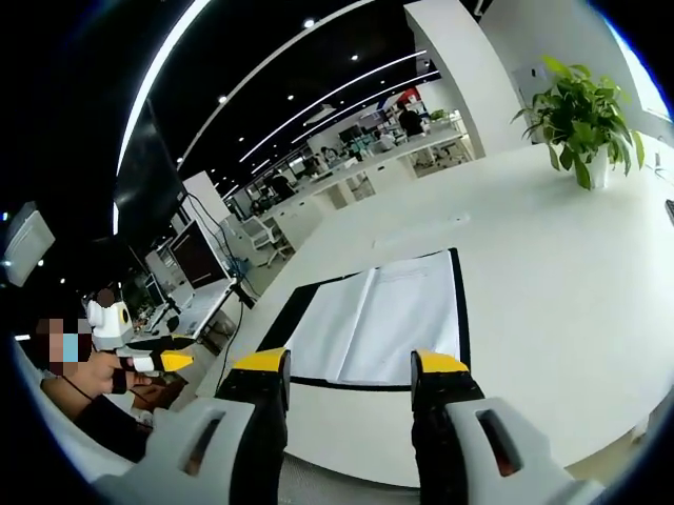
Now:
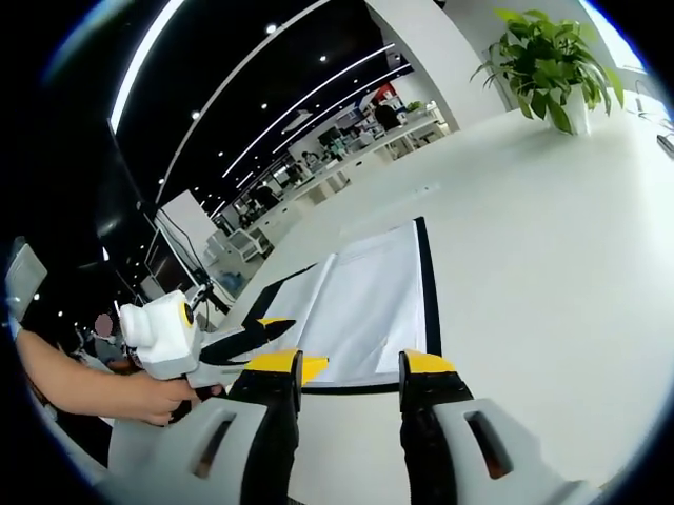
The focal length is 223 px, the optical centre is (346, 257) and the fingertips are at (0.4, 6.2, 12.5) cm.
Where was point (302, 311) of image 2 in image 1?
[349, 320]
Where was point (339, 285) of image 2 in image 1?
[385, 300]
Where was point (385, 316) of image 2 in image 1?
[430, 332]
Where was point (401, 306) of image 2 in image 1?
[443, 325]
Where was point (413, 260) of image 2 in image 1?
[449, 287]
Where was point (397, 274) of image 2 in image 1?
[438, 297]
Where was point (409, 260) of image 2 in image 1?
[446, 286]
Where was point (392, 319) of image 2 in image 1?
[436, 335]
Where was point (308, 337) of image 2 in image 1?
[358, 343]
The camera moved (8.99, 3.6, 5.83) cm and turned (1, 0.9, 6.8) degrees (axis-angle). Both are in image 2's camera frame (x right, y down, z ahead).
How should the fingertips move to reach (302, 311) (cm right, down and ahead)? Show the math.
Match in image 1: (349, 320)
Lens distortion: small
Without the rotation = (349, 320) rotated by (-1, -0.9, -6.8) degrees = (353, 324)
Disparity in x = 353 - 302 = 51 px
Pixels from centre = 353 - 346 = 7 px
Depth = (focal length × move right - pixels from centre × move ahead) / disparity = (223 × 8.99 - 7 × 5.83) / 51 = (2004.77 - 40.81) / 51 = 1963.96 / 51 = 38.5 cm
Right of the camera ≈ -7.7 cm
Down from the camera ≈ 9.8 cm
Offset = (right, down, depth) - fingertips = (-7.7, 9.8, 38.5) - (0.4, 6.2, 12.5) = (-8.1, 3.6, 26.0) cm
Between the fingers? no
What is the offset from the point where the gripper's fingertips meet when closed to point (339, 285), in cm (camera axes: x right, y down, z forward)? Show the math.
Match in image 1: (385, 300)
Lens distortion: small
Without the rotation = (385, 300) rotated by (-1, -0.9, -6.8) degrees = (387, 299)
Disparity in x = 387 - 339 = 48 px
Pixels from centre = 387 - 346 = 41 px
Depth = (focal length × move right - pixels from centre × move ahead) / disparity = (223 × 8.99 - 41 × 5.83) / 48 = (2004.77 - 239.03) / 48 = 1765.74 / 48 = 36.8 cm
Right of the camera = (x - centre x) × depth / focal length = (339 - 346) × 36.8 / 223 = -1.2 cm
Down from the camera = (y - centre y) × depth / focal length = (285 - 257) × 36.8 / 223 = 4.6 cm
Offset = (right, down, depth) - fingertips = (-1.2, 4.6, 36.8) - (0.4, 6.2, 12.5) = (-1.6, -1.6, 24.3) cm
Between the fingers? no
